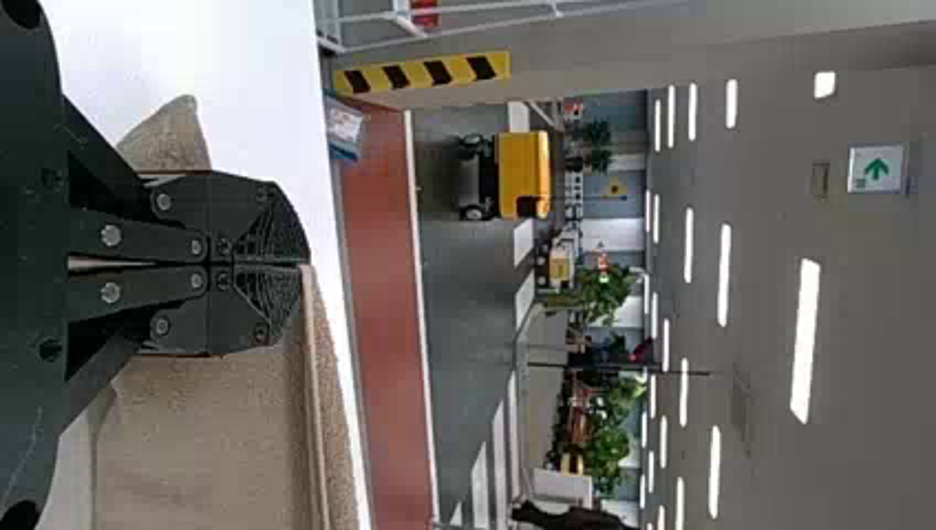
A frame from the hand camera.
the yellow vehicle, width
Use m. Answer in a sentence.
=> It measures about 0.63 meters.
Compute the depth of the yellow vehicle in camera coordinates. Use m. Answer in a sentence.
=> It's roughly 4.01 meters from the lens.
